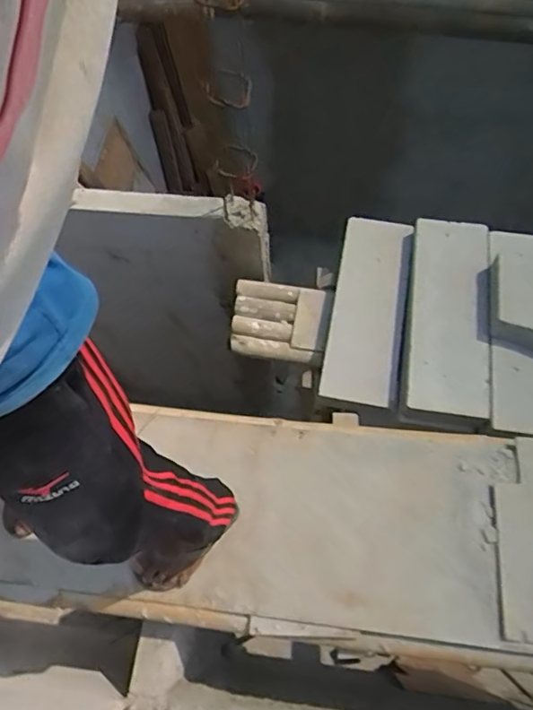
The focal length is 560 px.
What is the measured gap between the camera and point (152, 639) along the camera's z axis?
1.199 metres

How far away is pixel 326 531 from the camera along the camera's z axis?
1.149 meters

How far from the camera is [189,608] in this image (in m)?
1.084

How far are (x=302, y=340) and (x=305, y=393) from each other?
1.165m

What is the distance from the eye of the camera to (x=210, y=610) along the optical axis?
1078 millimetres

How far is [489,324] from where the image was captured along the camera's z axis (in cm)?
152.3

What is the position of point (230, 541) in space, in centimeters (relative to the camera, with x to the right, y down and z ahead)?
(-7.5, 38.7, 115.2)

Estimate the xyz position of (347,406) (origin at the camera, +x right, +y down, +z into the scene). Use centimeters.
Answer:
(22.3, 14.2, 153.4)

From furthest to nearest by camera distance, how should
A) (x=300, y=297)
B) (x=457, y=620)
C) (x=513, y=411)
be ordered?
(x=300, y=297), (x=513, y=411), (x=457, y=620)

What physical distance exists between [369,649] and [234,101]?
118.2 cm

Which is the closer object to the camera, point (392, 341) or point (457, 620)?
point (457, 620)

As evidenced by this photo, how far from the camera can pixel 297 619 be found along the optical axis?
1.067 m

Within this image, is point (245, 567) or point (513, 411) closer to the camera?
point (245, 567)

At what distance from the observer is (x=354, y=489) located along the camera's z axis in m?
1.189

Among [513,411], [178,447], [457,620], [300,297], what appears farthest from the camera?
[300,297]

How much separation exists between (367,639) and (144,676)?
18.84 inches

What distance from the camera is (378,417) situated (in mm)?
1499

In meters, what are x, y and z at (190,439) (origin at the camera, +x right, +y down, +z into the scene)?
(-0.167, 0.187, 1.231)

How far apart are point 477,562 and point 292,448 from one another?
433 millimetres

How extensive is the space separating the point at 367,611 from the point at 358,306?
859 millimetres

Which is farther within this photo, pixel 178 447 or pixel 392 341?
pixel 392 341

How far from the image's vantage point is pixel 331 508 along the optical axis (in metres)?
1.170

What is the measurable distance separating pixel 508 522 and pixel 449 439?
0.662 feet
